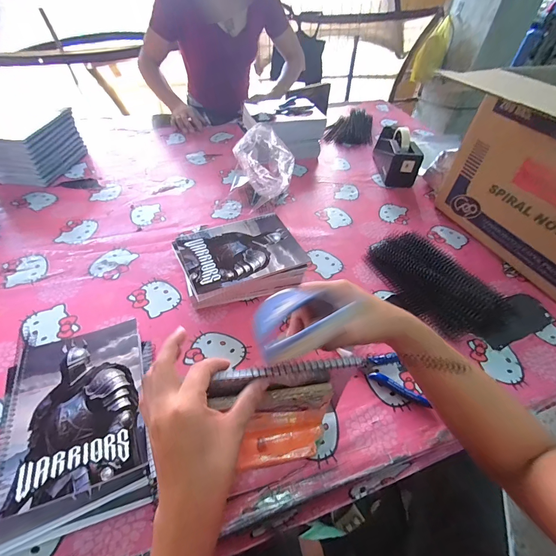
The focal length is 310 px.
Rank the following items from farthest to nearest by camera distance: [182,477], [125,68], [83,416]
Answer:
[125,68] → [83,416] → [182,477]

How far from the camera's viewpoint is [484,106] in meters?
0.620

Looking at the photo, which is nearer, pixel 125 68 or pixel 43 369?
pixel 43 369

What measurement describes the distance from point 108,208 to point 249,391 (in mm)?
626

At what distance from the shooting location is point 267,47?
5.256ft

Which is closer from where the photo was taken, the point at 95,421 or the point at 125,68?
the point at 95,421

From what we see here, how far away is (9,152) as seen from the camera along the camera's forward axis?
69.5 cm

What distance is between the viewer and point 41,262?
1.923ft

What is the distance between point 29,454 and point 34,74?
176.6 cm

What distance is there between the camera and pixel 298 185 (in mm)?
826

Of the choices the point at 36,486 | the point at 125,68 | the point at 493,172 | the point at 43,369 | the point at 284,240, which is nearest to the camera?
the point at 36,486

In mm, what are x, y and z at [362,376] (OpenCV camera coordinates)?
(126, 146, 456)

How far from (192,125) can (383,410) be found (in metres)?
0.997

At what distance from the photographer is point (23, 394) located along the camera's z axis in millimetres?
373

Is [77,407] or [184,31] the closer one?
[77,407]

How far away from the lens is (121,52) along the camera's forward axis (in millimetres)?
1421

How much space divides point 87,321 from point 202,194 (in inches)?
16.13

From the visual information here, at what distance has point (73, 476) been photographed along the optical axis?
0.320m

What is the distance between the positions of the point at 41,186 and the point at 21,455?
0.669 metres

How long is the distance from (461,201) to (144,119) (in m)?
1.544

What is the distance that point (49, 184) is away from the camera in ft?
2.525

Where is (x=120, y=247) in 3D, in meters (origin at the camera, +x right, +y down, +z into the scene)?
(-0.321, -0.063, 0.626)

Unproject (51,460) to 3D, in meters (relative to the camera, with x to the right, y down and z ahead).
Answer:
(-0.243, 0.196, 0.329)
